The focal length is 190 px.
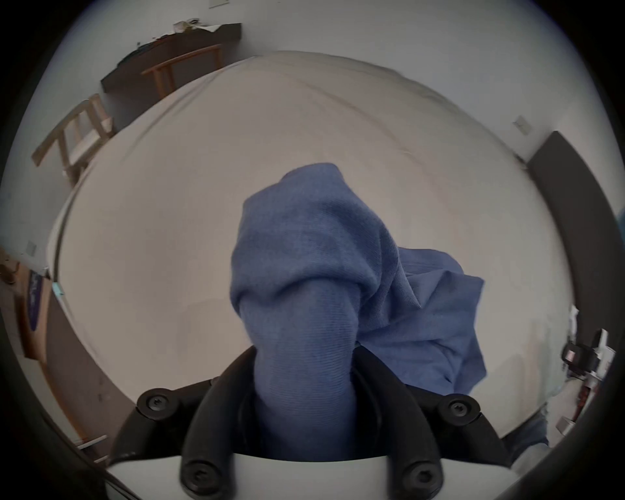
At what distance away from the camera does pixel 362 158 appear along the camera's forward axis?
0.23m

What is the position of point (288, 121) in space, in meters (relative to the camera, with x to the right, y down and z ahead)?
(-0.041, -0.220, 0.263)

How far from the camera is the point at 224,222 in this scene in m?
0.18

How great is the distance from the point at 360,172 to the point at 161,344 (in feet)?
0.98

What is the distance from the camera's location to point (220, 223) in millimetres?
175

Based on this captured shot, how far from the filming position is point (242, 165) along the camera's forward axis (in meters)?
0.21

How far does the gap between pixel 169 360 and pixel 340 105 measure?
19.27 inches

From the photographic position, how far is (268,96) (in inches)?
12.25

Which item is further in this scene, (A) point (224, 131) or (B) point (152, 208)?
(A) point (224, 131)

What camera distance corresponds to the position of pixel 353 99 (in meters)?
0.34

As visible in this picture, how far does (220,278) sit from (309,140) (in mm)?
221

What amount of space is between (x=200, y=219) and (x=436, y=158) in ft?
1.30

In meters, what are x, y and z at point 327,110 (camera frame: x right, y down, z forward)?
(0.029, -0.272, 0.293)

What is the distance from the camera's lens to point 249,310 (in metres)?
0.08

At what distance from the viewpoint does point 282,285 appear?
0.239ft

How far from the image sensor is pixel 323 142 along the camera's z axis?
0.797 ft

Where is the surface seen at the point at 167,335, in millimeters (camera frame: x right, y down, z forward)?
(-137, 80, 128)

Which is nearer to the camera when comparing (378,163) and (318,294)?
(318,294)

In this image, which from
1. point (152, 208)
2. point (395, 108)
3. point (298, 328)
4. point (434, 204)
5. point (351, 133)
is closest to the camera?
point (298, 328)

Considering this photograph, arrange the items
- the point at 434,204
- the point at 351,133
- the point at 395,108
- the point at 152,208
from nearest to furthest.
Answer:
the point at 152,208
the point at 434,204
the point at 351,133
the point at 395,108

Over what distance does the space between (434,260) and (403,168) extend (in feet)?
0.50

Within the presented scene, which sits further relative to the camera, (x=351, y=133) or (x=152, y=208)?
(x=351, y=133)

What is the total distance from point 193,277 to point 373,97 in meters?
0.56
